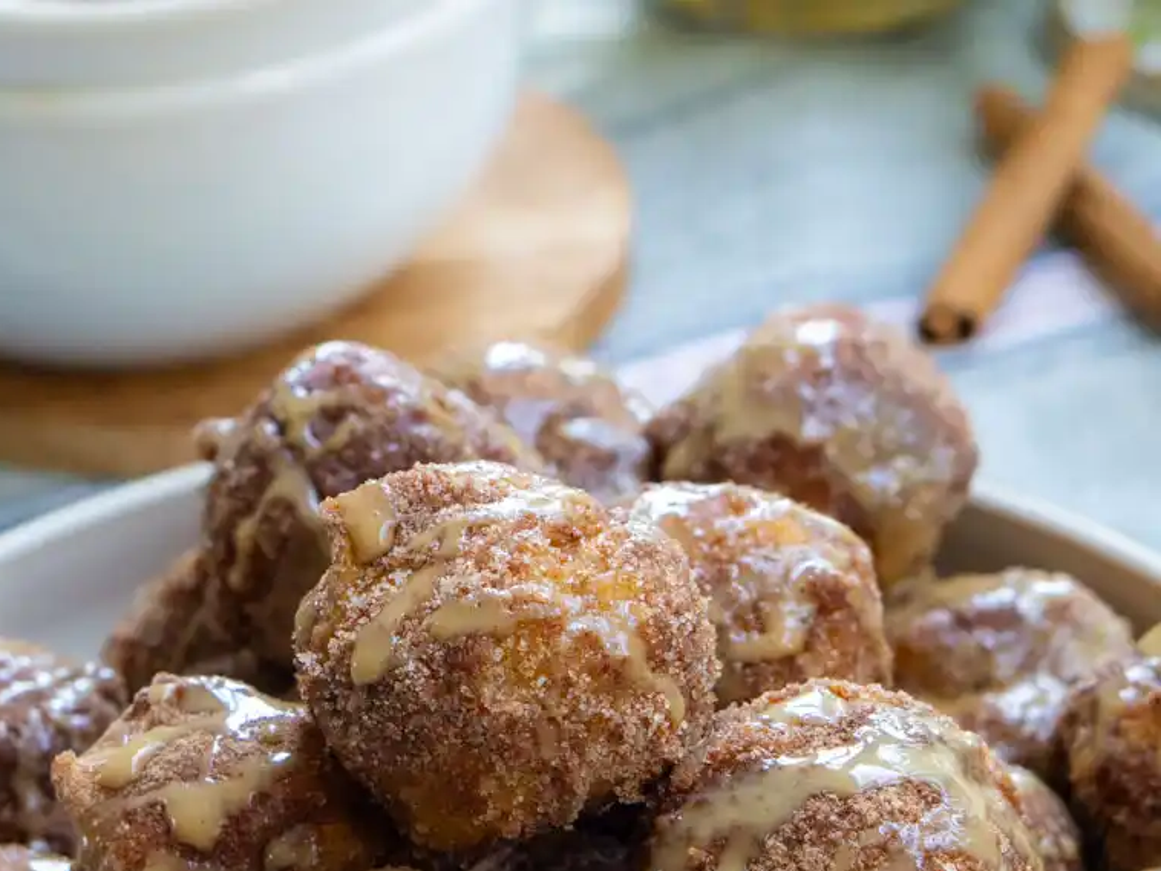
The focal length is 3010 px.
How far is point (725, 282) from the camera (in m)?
0.465
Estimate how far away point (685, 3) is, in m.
0.538
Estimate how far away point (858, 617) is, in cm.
29.9
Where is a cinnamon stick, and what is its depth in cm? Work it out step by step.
Location: (1025, 189)
Opposite edges: (936, 342), (1118, 34)
Apparent size = sqrt((1118 - 936)**2 + (342 - 34)**2) = 358 px
Physical size ~ 5.5 cm
Distance = focal length * physical size / apparent size = 3010 * 5.5 / 358 = 46.2 cm
